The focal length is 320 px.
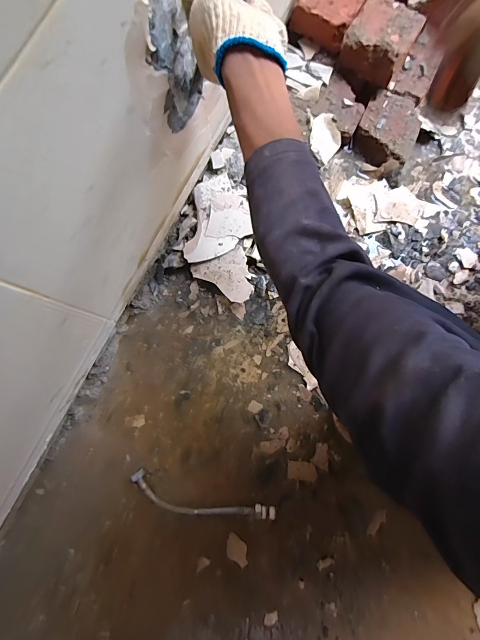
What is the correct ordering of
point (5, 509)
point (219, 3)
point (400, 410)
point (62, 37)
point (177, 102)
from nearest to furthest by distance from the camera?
point (400, 410), point (62, 37), point (219, 3), point (177, 102), point (5, 509)

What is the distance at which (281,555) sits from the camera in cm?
49.1

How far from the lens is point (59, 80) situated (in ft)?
0.782

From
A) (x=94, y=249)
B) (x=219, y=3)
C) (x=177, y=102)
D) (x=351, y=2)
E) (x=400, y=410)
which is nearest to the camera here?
(x=400, y=410)

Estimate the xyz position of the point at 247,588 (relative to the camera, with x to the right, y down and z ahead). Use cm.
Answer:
(1.1, 42.6, 48.3)

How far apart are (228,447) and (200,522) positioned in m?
0.126

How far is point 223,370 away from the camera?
1.837 ft

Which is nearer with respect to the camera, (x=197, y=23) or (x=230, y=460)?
(x=197, y=23)

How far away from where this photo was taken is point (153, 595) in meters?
0.489

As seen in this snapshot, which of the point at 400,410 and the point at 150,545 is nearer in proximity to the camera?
the point at 400,410

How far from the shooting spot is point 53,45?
0.723ft

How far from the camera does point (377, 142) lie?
0.581m

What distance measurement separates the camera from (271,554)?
1.617ft

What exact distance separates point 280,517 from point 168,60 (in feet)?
2.108

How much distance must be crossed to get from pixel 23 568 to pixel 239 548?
1.137ft

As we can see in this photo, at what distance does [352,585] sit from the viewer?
0.492 meters

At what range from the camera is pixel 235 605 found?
477 mm

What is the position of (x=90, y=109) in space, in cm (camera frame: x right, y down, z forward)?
(-12.6, -17.7, 27.6)

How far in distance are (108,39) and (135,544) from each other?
0.633 metres

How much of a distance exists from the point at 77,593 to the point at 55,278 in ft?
1.668

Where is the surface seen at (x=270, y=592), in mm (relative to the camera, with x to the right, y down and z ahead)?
(49, 433, 483)

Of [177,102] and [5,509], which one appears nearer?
[177,102]

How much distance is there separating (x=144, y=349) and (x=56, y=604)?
0.418m
